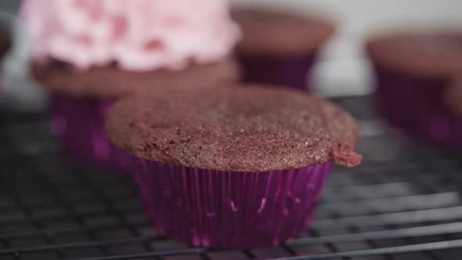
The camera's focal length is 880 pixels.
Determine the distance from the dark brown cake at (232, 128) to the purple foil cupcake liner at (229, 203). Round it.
roughly 2 cm
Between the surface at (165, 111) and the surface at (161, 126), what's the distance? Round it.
roughly 1 cm
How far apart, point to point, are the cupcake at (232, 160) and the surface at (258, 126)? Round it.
roughly 2 cm
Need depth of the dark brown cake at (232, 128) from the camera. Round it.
roughly 25 cm
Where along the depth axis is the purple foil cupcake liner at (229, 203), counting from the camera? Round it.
roughly 26 cm
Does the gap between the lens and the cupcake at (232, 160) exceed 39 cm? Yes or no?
no
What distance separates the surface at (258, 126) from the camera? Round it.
roughly 26 cm
